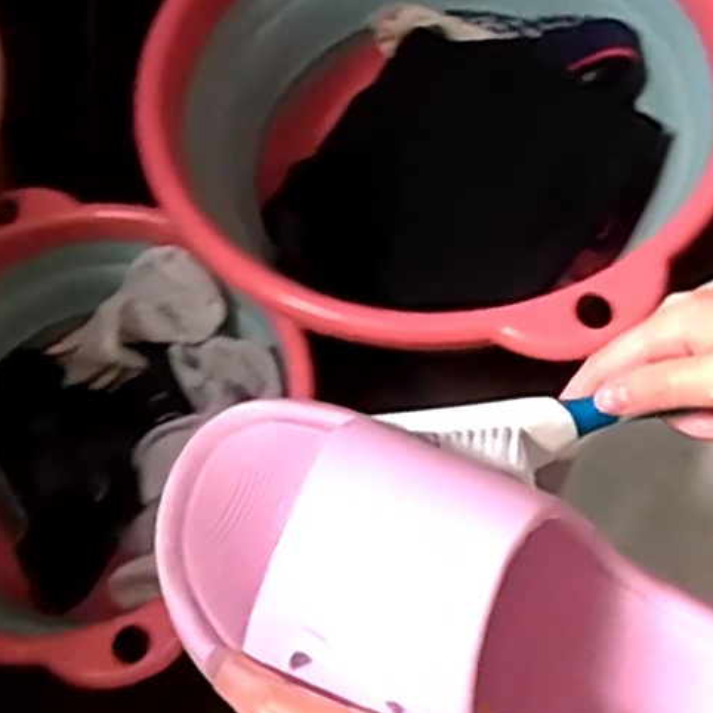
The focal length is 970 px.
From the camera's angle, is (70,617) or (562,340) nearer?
(562,340)

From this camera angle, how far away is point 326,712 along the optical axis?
27.5 cm

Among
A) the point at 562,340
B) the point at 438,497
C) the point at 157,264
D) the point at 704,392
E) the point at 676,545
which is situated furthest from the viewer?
the point at 157,264

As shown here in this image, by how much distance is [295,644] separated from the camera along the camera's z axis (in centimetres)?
29.2

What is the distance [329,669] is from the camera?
28.7cm

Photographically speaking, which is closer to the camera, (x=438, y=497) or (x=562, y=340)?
(x=438, y=497)

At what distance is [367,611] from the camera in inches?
11.38

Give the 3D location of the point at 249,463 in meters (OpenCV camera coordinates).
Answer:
(-0.038, 0.039, 0.352)

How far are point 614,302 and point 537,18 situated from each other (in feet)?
0.95

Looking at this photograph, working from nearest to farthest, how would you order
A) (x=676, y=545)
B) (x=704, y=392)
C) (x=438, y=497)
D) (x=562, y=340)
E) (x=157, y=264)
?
(x=438, y=497)
(x=704, y=392)
(x=562, y=340)
(x=676, y=545)
(x=157, y=264)

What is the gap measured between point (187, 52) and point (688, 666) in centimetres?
48.7

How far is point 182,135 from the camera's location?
610mm

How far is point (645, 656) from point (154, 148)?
1.335 ft

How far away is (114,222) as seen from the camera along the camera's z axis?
622 millimetres

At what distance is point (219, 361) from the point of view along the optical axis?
0.60 meters

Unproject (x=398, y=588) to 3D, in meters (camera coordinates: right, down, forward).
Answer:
(0.013, 0.070, 0.289)

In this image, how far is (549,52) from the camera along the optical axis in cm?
66.4

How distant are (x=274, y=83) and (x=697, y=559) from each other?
0.43 meters

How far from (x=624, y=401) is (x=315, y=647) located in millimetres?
149

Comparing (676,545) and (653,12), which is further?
(653,12)

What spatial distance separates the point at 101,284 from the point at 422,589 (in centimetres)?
41.4

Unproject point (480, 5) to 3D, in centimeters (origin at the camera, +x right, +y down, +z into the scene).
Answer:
(9.0, -25.0, 70.5)

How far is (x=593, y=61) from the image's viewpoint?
0.65 m
